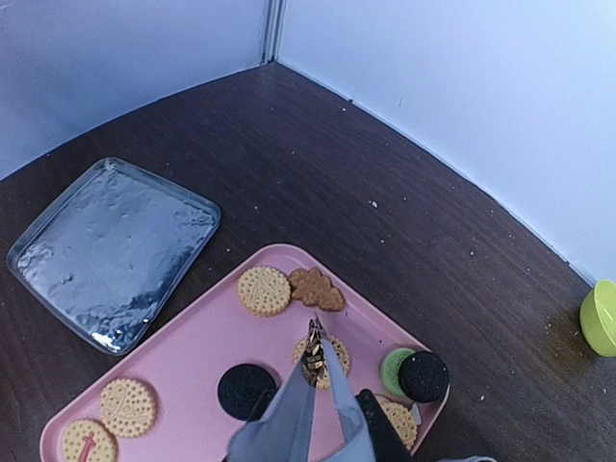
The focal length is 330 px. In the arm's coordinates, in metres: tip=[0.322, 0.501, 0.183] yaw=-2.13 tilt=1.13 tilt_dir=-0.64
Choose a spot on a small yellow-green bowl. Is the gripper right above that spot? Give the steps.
Small yellow-green bowl: at (591, 312)
Spot straight below the gripper: (281, 438)
Offset right in the picture ≈ 0.378 m
Offset up in the picture ≈ 0.096 m
Picture right, in the arm's axes = (cos(yaw), sin(yaw)) = (cos(-2.13), sin(-2.13)) = (-0.531, -0.848)
Picture up, in the arm's axes = (-sin(yaw), cos(yaw)) = (0.848, -0.531)
Move = offset right × picture right + offset up × picture up = 0.378 × (-0.531, -0.848) + 0.096 × (0.848, -0.531) = (-0.119, -0.372) m
Target = tip + move = (0.322, 0.501) + (-0.119, -0.372) = (0.203, 0.129) m
Distance to move = √((-0.119)² + (-0.372)²) = 0.391 m
Lined up (within 0.02 m)? 0.391 ≥ 0.02, so no
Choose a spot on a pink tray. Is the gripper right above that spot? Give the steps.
Pink tray: at (215, 336)
Spot straight below the gripper: (281, 438)
Offset right in the picture ≈ -0.058 m
Offset up in the picture ≈ 0.080 m
Picture right, in the arm's axes = (cos(yaw), sin(yaw)) = (cos(-2.13), sin(-2.13)) = (-0.531, -0.848)
Picture up, in the arm's axes = (-sin(yaw), cos(yaw)) = (0.848, -0.531)
Move = offset right × picture right + offset up × picture up = -0.058 × (-0.531, -0.848) + 0.080 × (0.848, -0.531) = (0.099, 0.007) m
Target = tip + move = (0.322, 0.501) + (0.099, 0.007) = (0.421, 0.508) m
Distance to move = √(0.099² + 0.007²) = 0.099 m
Lined up (within 0.02 m)? 0.099 ≥ 0.02, so no
